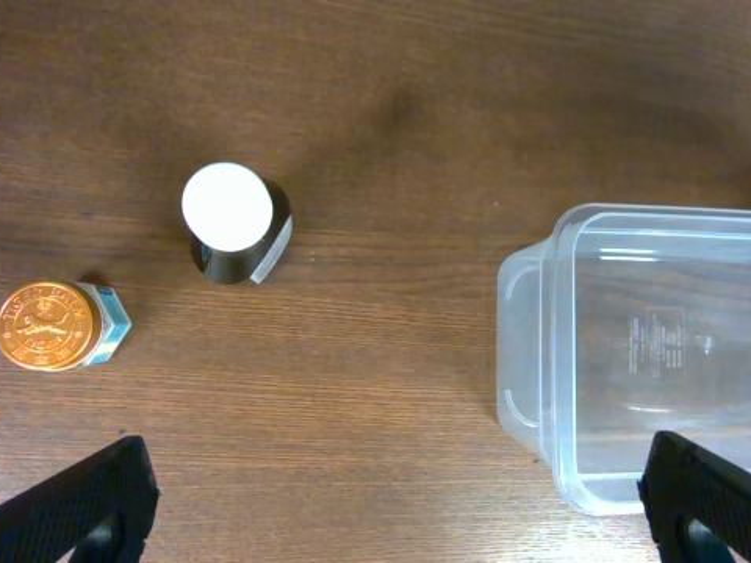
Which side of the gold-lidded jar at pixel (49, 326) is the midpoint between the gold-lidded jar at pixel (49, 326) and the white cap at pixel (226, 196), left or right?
Right.

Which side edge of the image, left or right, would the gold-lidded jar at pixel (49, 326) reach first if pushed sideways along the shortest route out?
Left.

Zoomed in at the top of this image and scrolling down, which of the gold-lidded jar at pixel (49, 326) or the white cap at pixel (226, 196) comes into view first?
The white cap.

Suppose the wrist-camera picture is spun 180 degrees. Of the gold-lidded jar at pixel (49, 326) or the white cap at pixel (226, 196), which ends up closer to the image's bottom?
The white cap.

